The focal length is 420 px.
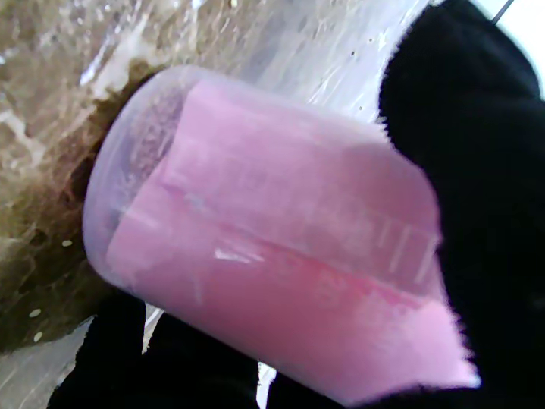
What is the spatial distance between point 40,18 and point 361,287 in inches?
2.91

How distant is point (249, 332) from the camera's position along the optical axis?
8.9 cm

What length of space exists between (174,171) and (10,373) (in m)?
0.083

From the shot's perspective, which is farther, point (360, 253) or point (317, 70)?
point (317, 70)

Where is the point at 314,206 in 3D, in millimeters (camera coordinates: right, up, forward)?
(8, 0, 84)

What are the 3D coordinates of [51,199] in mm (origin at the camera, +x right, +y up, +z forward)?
(-50, 1, 88)

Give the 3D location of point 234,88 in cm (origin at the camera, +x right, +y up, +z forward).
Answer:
(-0.9, 2.6, 9.3)

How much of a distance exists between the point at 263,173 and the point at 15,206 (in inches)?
2.07

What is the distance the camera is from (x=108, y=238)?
0.293 ft

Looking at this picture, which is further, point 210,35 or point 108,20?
point 210,35

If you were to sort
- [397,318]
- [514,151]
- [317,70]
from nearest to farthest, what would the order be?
[514,151] → [397,318] → [317,70]

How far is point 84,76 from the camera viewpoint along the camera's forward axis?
79 mm

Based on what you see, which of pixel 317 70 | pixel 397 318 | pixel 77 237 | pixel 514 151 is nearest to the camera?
pixel 514 151

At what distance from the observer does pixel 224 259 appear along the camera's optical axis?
8.8 centimetres

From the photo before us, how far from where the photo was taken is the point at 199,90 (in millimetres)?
90

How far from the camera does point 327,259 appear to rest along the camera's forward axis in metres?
0.082

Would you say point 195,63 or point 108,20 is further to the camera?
point 195,63

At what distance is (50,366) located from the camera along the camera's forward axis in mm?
127

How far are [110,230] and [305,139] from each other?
0.047 metres

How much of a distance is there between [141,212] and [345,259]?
43 millimetres

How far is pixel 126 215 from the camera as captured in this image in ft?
0.287

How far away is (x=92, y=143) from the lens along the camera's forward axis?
8.8 cm
